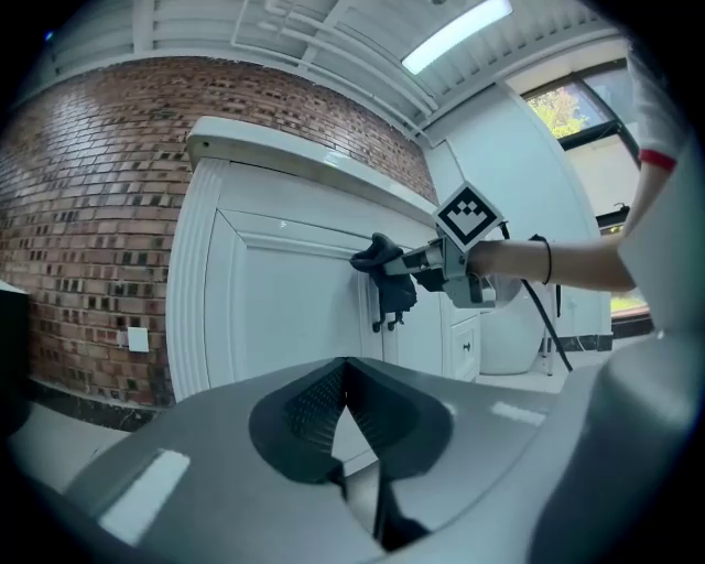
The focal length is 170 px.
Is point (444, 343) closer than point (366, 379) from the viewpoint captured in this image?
No

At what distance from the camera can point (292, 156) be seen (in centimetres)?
20.7

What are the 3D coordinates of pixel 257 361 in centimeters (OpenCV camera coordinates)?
(-11.7, 10.2, 18.0)

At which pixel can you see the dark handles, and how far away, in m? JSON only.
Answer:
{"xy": [390, 325], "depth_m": 0.303}

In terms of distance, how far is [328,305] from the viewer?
25.1cm

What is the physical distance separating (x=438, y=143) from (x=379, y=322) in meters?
2.287

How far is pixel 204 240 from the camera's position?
16.0cm

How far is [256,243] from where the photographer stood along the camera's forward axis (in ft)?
0.657

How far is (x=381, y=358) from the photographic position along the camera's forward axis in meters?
0.290

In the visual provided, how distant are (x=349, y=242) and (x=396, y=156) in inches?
59.90

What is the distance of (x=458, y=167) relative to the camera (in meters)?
1.336

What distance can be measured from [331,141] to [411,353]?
124.6 centimetres

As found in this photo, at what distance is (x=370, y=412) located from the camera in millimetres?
80

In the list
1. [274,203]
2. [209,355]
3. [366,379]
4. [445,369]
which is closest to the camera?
[366,379]

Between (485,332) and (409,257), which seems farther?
(485,332)

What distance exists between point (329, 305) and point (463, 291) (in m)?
0.197

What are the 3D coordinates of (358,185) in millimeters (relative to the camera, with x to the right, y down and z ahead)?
(15, -178, 287)

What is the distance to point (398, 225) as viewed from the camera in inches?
14.73
